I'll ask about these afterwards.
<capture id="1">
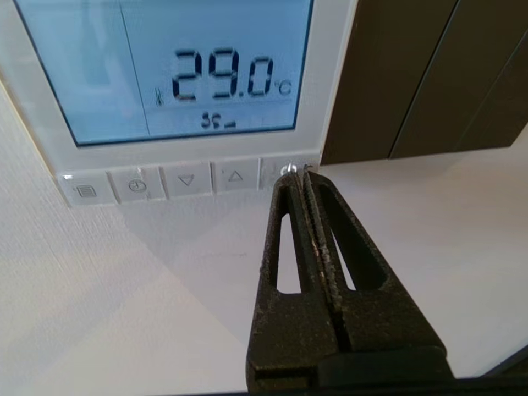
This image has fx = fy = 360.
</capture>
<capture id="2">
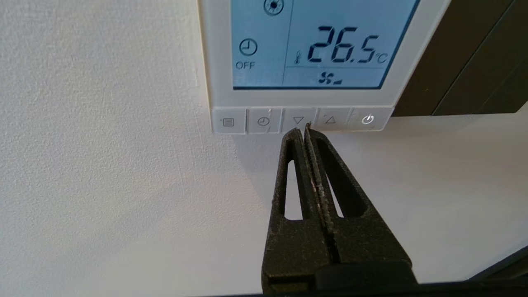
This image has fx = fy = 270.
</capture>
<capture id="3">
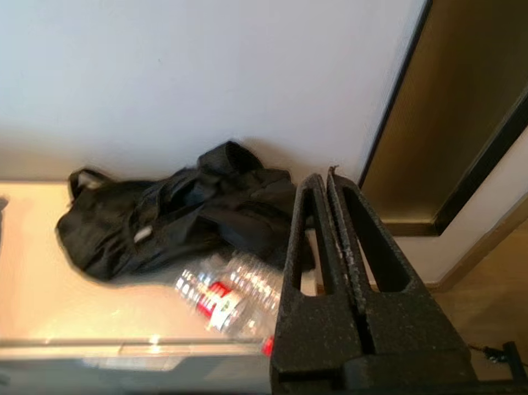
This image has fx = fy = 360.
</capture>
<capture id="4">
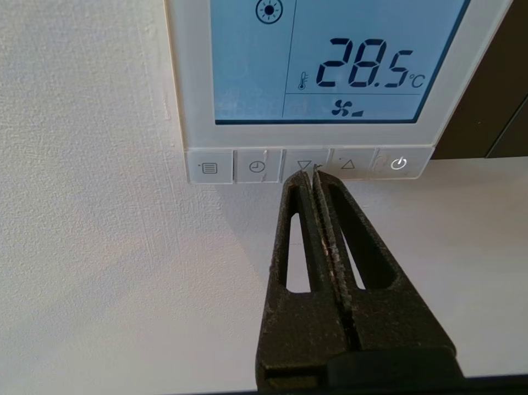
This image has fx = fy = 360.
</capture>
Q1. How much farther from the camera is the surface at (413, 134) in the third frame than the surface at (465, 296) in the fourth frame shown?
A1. 17.0 in

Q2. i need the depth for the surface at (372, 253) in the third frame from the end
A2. 2.7 in

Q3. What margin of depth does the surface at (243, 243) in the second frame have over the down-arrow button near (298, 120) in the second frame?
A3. 4.8 in

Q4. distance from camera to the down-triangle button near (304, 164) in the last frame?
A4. 4.6 in

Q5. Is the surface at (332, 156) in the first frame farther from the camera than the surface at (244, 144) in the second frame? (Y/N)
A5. N

